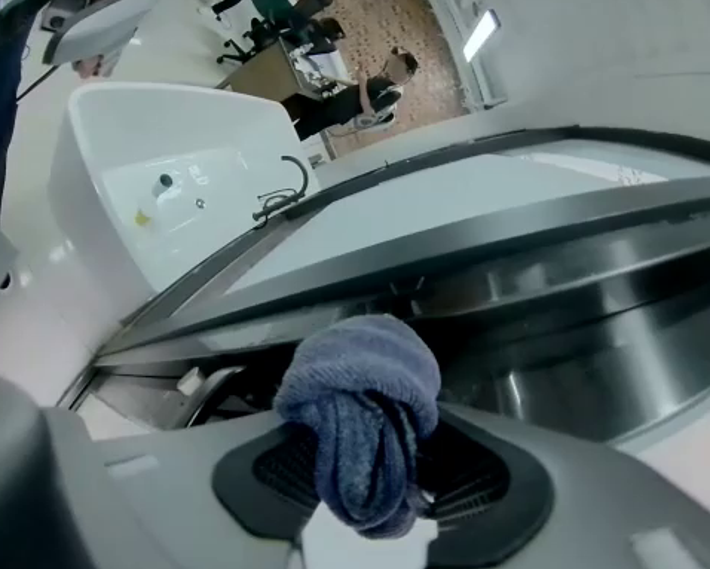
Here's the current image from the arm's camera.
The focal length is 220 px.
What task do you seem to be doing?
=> I seem to be handling a bluish-grey cloth next to a metal appliance, perhaps loading or unloading it.
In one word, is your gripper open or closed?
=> Closed
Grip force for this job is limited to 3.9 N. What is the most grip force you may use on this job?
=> 3.9 N
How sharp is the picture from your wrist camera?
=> It is somewhat soft and slightly blurry, with wide-angle distortion toward the edges.
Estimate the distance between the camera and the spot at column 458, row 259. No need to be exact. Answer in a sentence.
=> In camera coordinates, the spot at column 458, row 259 has a depth of 15 cm.
